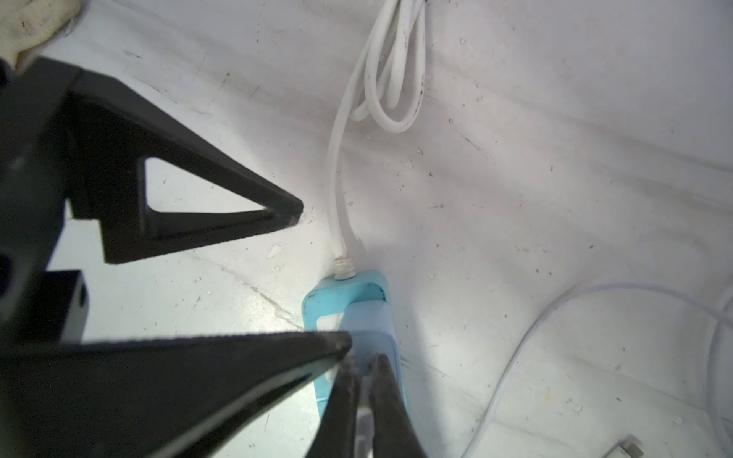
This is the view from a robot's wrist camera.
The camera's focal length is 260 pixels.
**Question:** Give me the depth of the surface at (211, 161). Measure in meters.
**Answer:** roughly 0.102 metres

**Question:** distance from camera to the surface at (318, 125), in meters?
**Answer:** roughly 0.174 metres

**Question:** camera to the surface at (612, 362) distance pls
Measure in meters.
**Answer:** roughly 0.152 metres

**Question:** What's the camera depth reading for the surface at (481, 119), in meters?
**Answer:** roughly 0.162 metres

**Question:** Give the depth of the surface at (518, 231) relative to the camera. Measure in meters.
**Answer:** roughly 0.159 metres

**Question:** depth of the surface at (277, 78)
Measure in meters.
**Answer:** roughly 0.178 metres

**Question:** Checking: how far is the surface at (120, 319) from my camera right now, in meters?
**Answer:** roughly 0.191 metres

